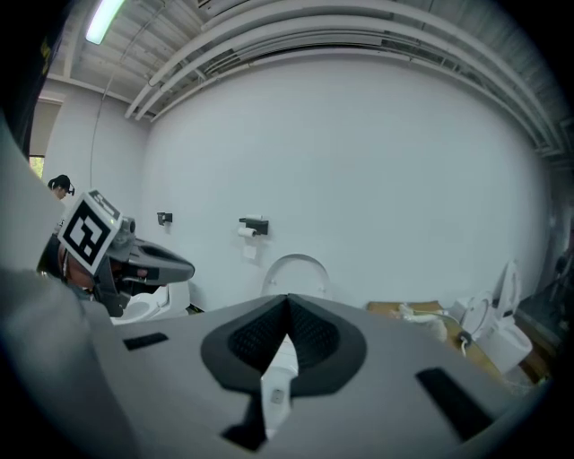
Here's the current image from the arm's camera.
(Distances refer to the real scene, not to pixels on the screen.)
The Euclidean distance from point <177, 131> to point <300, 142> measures 144.0 cm.
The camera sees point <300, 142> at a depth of 75.0 cm.
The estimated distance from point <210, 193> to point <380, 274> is 132.1 cm.
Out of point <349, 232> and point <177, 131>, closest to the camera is point <349, 232>.
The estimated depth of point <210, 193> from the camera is 96.6 cm.
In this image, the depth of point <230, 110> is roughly 85.6 cm.
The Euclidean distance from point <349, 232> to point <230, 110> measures 128.3 cm.
